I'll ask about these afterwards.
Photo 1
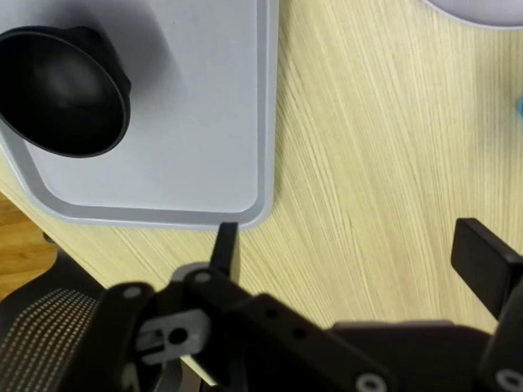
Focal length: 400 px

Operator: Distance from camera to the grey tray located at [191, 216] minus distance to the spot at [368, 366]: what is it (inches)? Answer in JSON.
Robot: {"result_in": 17}
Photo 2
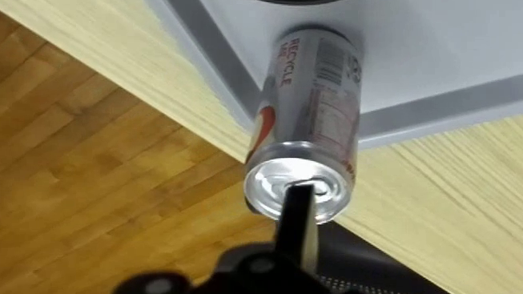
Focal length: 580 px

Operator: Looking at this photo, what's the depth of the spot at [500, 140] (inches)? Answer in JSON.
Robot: {"result_in": 16}
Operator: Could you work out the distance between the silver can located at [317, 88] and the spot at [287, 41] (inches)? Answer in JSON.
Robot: {"result_in": 2}
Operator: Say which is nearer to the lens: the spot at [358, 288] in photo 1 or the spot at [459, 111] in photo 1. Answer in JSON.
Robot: {"result": "spot at [459, 111] in photo 1"}
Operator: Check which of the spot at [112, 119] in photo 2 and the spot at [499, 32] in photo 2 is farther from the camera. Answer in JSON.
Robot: {"result": "spot at [112, 119] in photo 2"}
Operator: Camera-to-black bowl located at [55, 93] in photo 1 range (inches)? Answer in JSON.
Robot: {"result_in": 15}
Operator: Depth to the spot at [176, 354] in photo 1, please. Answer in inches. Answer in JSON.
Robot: {"result_in": 4}
